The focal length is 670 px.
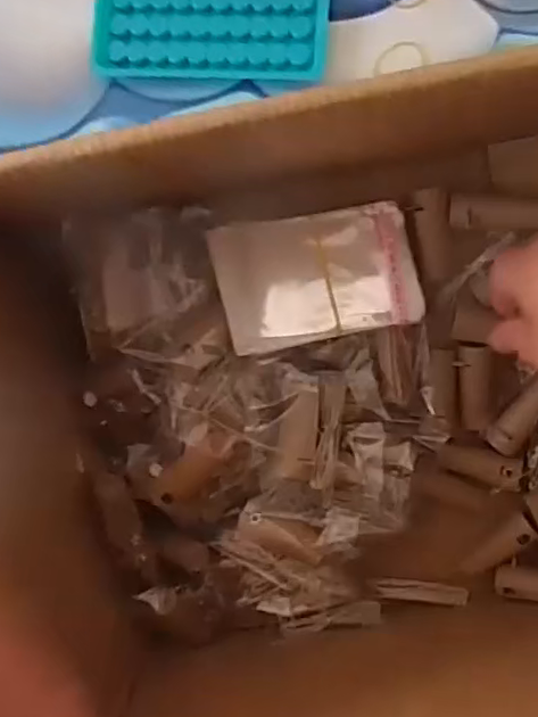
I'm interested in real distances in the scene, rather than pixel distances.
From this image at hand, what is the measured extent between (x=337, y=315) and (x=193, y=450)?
0.101 m

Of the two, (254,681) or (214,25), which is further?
(214,25)

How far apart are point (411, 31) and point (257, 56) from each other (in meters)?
0.087

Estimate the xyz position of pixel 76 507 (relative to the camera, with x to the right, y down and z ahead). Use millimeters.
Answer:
(-102, 81, 377)

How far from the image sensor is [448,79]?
9.05 inches

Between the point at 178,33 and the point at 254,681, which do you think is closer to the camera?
the point at 254,681

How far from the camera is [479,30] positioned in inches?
14.35

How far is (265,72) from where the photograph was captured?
0.391 m

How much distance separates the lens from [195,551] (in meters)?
0.402

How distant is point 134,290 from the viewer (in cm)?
35.2

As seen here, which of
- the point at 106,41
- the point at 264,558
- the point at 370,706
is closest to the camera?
the point at 370,706

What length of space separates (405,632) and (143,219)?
26.8 cm

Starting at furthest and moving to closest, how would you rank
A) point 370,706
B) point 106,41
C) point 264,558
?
1. point 106,41
2. point 264,558
3. point 370,706

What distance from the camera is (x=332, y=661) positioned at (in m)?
0.363

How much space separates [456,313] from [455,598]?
0.569ft

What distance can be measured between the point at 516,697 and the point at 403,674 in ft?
0.198

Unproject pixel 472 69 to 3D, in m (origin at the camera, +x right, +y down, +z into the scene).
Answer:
(0.070, -0.099, 0.226)

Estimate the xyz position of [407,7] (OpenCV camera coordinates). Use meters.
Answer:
(0.079, -0.196, 0.376)

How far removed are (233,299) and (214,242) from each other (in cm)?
2.9

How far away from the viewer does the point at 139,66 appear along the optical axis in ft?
1.341

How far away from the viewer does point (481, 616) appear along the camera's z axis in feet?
1.221

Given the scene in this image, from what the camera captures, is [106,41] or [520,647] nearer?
[520,647]

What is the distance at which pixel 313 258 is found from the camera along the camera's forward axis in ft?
1.151
